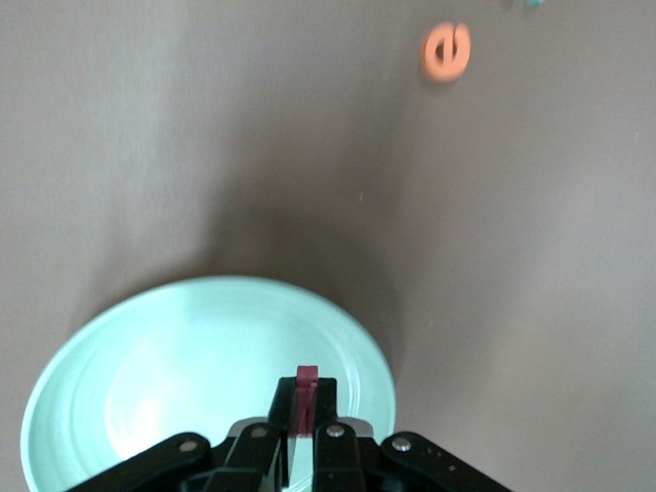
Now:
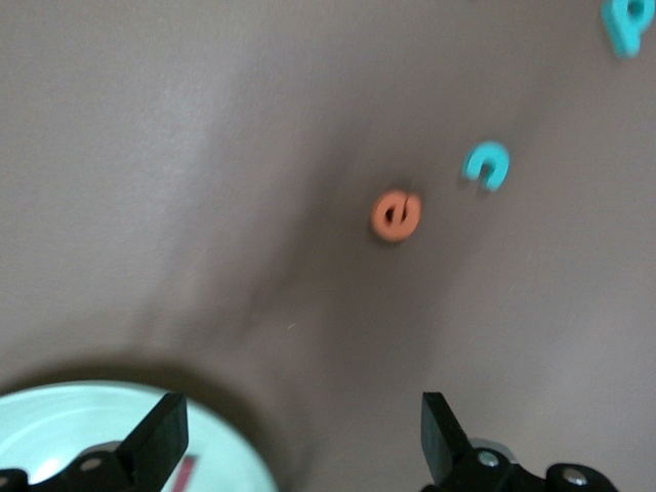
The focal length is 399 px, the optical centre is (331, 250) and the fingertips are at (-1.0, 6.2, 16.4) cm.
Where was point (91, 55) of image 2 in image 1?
out of view
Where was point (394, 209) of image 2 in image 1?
[443, 45]
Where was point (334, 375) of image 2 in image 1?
[415, 238]
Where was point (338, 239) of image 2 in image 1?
[393, 92]
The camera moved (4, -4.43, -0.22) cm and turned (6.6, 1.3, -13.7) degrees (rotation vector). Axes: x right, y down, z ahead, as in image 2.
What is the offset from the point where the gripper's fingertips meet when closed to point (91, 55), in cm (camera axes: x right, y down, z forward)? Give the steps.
In image 1: out of view, so can't triangulate
Depth: about 18.3 cm
Right of the camera: about -11.1 cm
Down from the camera: about -9.1 cm
From the fingertips = (right, down, depth) - fingertips = (-11.1, -9.1, 18.3) - (-1.0, 6.2, 16.4) = (-10.1, -15.3, 1.9) cm
Between the fingers? no
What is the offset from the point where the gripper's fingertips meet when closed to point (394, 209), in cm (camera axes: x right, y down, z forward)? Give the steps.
In image 1: (443, 45)
Lens distortion: small
Without the rotation = (443, 45) rotated by (-6.6, -1.3, 13.7) degrees = (466, 130)
Parallax in y = 130 - 209 = -79 px
Pixels from centre = 130 - 250 = -120 px
Depth = (focal length * move down - pixels from centre * move ahead) / parallax = (399 * (-4.43) - (-120) * (-0.22)) / (-79) = (-1767.57 - 26.4) / (-79) = -1793.97 / (-79) = 22.7 cm
Right of the camera = (x - centre x) * depth / focal length = (394 - 331) * 22.7 / 399 = 3.6 cm
Down from the camera = (y - centre y) * depth / focal length = (209 - 250) * 22.7 / 399 = -2.3 cm
From the fingertips = (right, down, depth) - fingertips = (3.6, -2.3, 22.7) - (-1.0, 6.2, 16.4) = (4.6, -8.5, 6.3) cm
Between the fingers? no
